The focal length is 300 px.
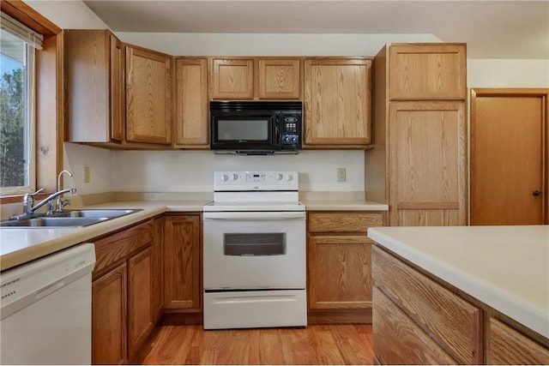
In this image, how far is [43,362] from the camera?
85 cm

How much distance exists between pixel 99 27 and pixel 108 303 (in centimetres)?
214

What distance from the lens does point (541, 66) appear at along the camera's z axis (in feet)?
10.4

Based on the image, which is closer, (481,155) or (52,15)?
(52,15)

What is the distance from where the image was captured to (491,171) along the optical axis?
3229 mm

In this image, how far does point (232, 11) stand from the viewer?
7.55 ft

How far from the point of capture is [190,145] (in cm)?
242

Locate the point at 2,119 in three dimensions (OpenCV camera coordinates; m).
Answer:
(-1.47, -0.34, 1.64)

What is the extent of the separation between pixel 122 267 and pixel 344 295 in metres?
1.49

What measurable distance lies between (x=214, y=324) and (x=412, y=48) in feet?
7.94

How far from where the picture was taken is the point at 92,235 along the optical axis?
3.87ft

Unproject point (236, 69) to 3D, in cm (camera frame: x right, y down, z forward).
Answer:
(-30, -90, 239)

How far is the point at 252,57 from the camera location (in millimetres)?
2396

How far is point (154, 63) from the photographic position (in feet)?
7.47

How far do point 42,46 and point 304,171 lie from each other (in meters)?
2.04

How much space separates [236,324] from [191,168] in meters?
1.35

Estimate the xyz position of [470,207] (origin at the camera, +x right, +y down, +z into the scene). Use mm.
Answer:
(2066, 253, 3186)

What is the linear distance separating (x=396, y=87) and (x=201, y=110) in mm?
1491

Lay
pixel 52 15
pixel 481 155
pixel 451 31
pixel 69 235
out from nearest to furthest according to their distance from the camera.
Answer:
1. pixel 69 235
2. pixel 52 15
3. pixel 451 31
4. pixel 481 155

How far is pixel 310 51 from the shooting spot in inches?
107

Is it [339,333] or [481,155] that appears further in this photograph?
[481,155]

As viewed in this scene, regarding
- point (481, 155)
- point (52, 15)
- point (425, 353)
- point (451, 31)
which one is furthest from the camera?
point (481, 155)

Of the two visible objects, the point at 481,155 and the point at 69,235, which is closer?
the point at 69,235
